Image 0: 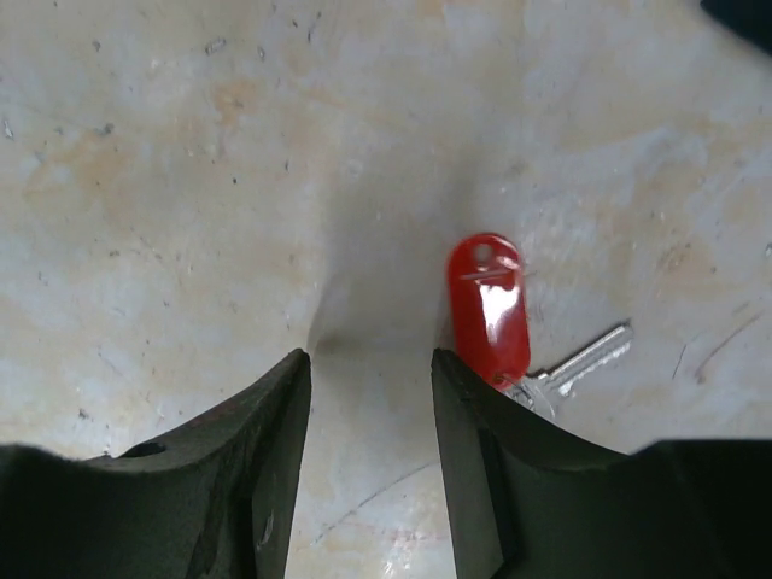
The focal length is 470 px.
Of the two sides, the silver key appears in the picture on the right.
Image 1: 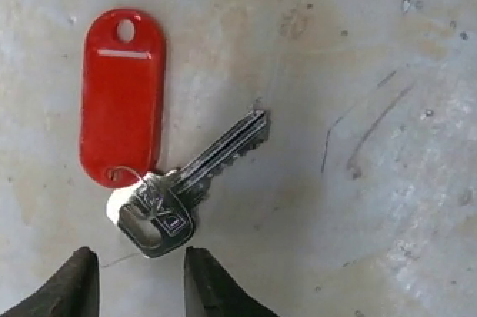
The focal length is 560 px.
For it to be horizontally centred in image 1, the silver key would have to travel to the right.
